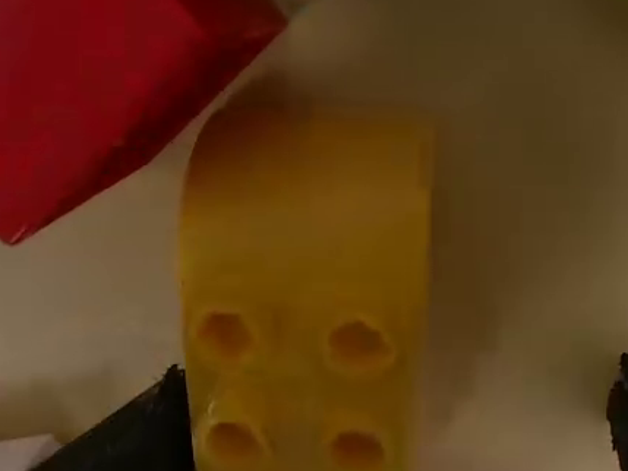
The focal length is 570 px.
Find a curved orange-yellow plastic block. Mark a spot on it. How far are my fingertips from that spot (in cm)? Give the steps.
Where the fingertips would meet: pixel (397, 401), depth ≈ 9.5 cm
Curved orange-yellow plastic block: pixel (305, 221), depth ≈ 7.2 cm
Ahead = object depth - fingertip depth = 7.2 - 9.5 = -2.3 cm
Right of the fingertips ≈ -1.2 cm
Down from the fingertips ≈ -3.1 cm
Distance = sqrt(ahead^2 + right^2 + down^2) = sqrt((-2.3)^2 + (-1.2)^2 + (-3.1)^2) = 4.0 cm
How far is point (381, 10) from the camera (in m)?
0.085
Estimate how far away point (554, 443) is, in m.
0.108
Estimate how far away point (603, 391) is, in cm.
10.3
